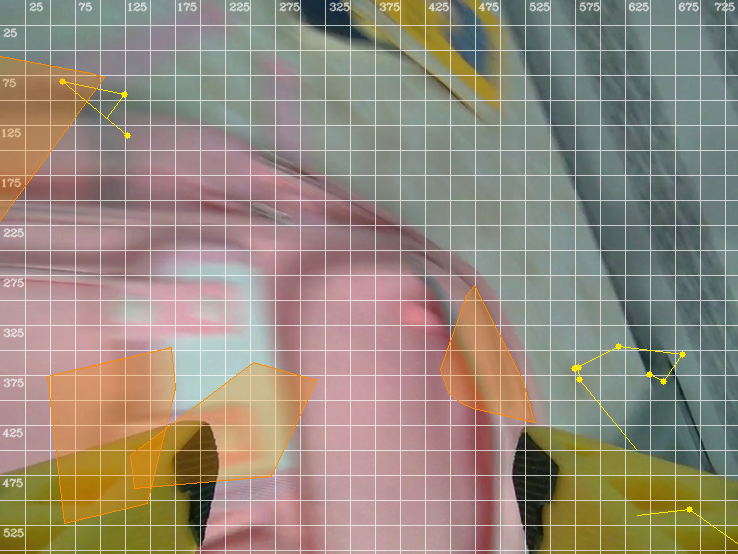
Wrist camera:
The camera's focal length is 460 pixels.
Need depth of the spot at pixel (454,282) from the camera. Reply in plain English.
Somewhere near 29.7 centimetres.

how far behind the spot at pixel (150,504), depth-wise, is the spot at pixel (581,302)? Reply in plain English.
That's about 50.7 centimetres.

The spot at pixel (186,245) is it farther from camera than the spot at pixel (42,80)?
No

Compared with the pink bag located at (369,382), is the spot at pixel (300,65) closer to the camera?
No

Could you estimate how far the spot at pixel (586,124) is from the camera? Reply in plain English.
Close to 64.5 centimetres.

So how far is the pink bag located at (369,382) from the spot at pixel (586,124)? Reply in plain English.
Roughly 57.9 centimetres.

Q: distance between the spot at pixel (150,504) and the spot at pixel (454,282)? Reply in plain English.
That's roughly 24.9 centimetres.

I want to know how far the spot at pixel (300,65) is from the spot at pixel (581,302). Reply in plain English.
approx 43.8 centimetres

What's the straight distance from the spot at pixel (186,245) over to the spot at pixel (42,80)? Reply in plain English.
Estimated: 16.2 centimetres.

